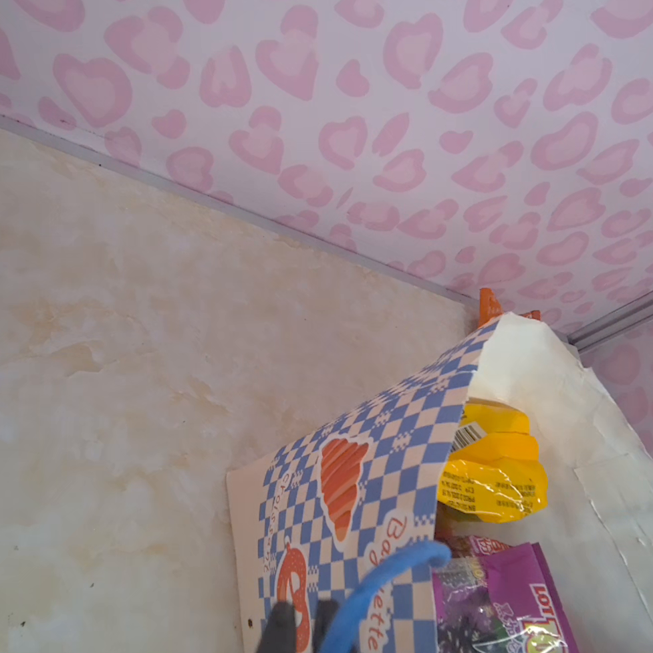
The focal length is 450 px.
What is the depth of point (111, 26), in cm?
41.2
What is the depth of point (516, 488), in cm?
30.0
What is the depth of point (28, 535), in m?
0.33
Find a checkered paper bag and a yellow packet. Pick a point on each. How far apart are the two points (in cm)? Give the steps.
Checkered paper bag: pixel (333, 500), depth ≈ 23.1 cm
Yellow packet: pixel (494, 473), depth ≈ 29.7 cm
Difference across the image ≈ 11.1 cm
Depth difference = 29.7 − 23.1 = 6.6 cm
Straight-line distance = √(difference across the image² + depth difference²) = √(11.1² + 6.6²) = 12.9 cm
